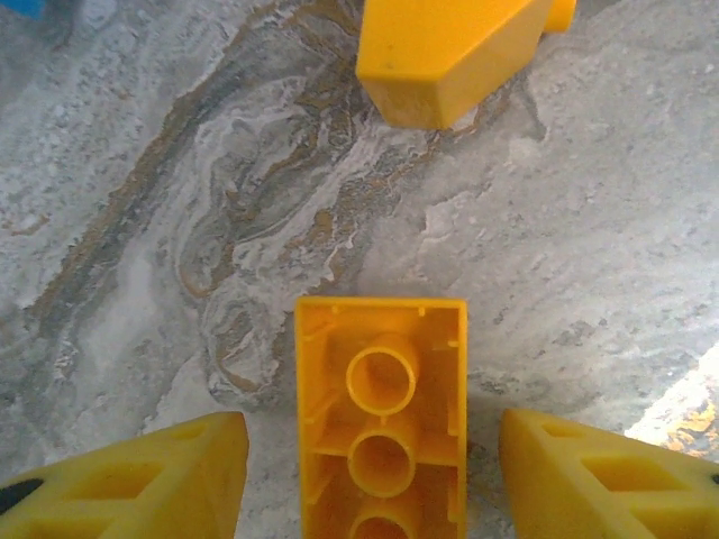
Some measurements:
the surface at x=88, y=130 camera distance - 11.8 centimeters.
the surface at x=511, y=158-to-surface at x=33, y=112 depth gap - 2.7 centimeters.
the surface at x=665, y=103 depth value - 8.8 centimeters.
